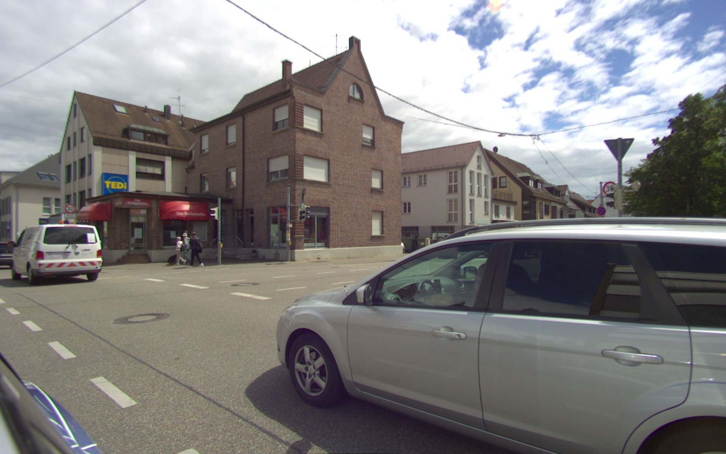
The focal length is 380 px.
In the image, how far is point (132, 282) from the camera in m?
12.8

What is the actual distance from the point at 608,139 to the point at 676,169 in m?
29.3

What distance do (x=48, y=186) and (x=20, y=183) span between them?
2.79m

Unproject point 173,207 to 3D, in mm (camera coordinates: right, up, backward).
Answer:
(-10993, 1050, -22553)

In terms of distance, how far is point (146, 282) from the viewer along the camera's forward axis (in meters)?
12.7

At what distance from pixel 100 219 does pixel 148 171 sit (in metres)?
22.3

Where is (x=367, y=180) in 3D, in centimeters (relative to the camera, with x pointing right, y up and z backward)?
(71, 307, -2628)

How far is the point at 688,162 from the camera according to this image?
32.8 metres

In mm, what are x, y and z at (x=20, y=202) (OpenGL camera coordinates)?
(-40392, 2747, -45286)

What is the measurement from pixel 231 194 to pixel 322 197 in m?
7.14

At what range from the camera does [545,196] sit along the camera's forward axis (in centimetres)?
4958

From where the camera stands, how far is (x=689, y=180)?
3473 centimetres

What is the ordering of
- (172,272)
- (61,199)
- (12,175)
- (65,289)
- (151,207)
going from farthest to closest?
(12,175)
(61,199)
(151,207)
(172,272)
(65,289)

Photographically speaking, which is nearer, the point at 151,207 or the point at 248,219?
the point at 151,207

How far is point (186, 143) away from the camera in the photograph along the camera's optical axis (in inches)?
1619

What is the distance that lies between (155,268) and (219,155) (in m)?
10.4

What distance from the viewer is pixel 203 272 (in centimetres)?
1664

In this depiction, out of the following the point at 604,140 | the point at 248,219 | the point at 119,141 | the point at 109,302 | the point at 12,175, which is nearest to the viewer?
the point at 109,302

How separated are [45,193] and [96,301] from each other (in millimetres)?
51818

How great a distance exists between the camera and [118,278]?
14431 millimetres

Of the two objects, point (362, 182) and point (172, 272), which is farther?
point (362, 182)

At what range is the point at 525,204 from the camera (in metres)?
55.0

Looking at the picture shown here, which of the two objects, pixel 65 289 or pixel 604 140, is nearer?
pixel 65 289
